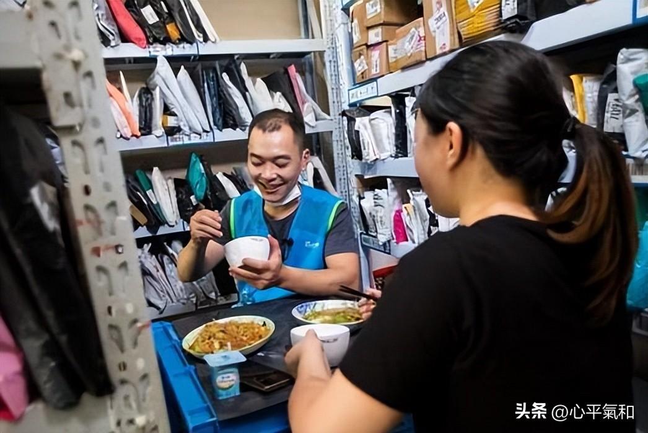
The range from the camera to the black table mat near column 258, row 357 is 158.2 cm.
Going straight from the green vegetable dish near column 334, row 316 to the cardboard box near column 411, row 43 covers 112.6 cm.
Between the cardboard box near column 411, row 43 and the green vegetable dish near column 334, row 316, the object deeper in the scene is the cardboard box.
